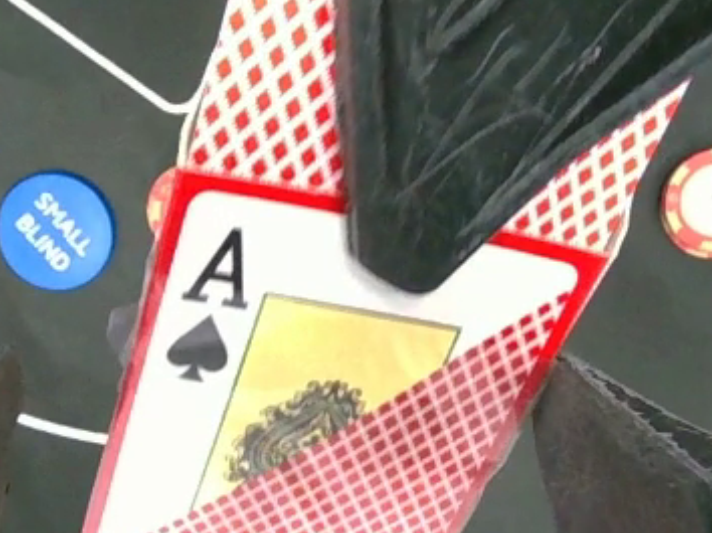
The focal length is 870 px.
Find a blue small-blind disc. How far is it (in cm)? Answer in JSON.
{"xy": [55, 228], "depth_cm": 35.2}
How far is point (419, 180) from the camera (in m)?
0.109
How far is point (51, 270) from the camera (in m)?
0.355
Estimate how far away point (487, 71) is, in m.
0.103
